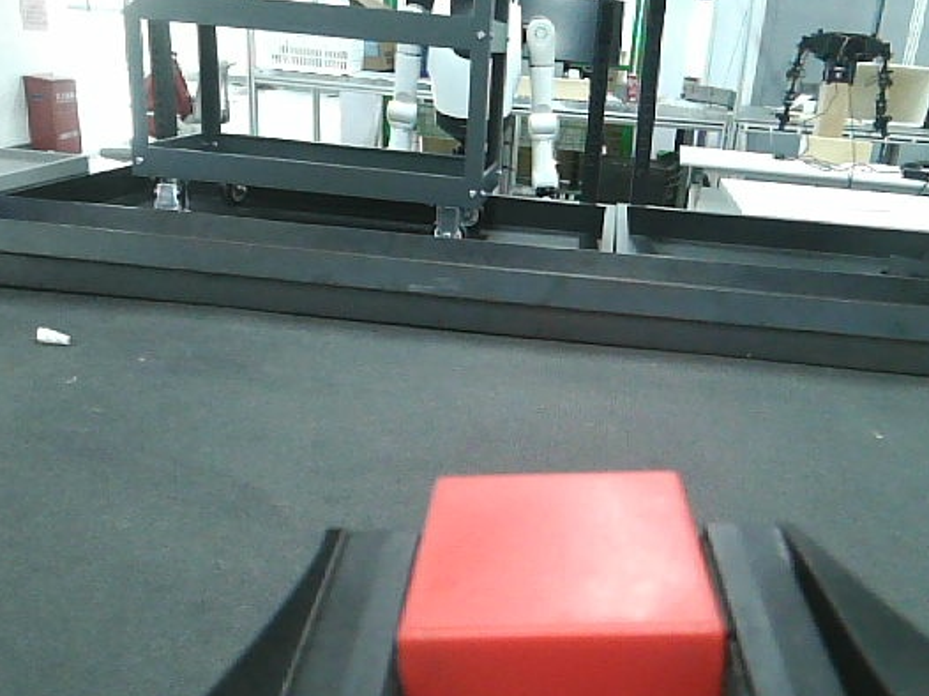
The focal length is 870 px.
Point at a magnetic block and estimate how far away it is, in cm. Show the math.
Location: (564, 650)
Endpoints: (400, 635), (726, 635)
Size in pixels = 726 − 400 = 326 px
Actual size ≈ 3.4 cm
Distance = focal length × actual size ÷ size in pixels = 870 × 3.4 ÷ 326 = 9.1 cm
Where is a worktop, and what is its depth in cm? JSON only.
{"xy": [869, 430], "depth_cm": 82.5}
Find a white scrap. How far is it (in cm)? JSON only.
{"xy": [52, 336], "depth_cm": 87.9}
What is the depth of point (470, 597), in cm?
9.2
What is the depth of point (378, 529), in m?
0.609
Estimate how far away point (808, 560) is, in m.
0.101
